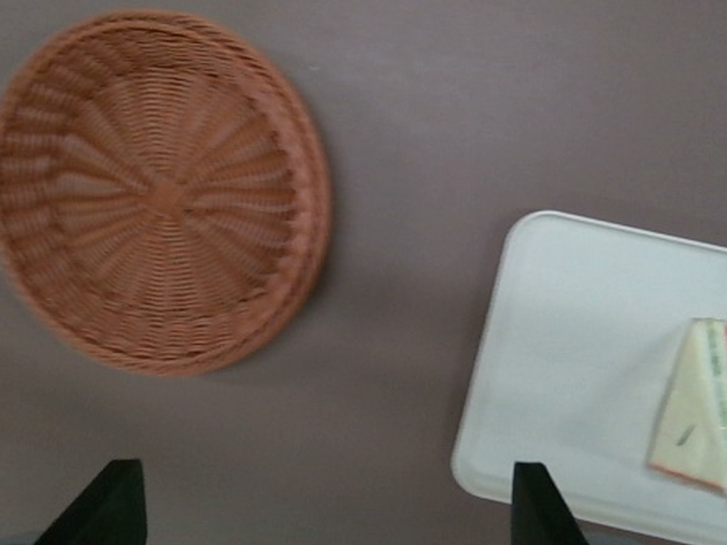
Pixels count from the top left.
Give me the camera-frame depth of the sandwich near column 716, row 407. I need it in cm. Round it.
~53 centimetres
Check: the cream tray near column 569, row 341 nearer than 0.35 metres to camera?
no
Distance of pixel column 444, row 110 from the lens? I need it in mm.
~519 millimetres
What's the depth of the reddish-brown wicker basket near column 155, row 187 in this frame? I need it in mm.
~544 millimetres
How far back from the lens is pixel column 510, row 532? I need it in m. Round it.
~0.58 metres
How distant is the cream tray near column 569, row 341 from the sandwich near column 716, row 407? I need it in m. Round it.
~0.14 metres
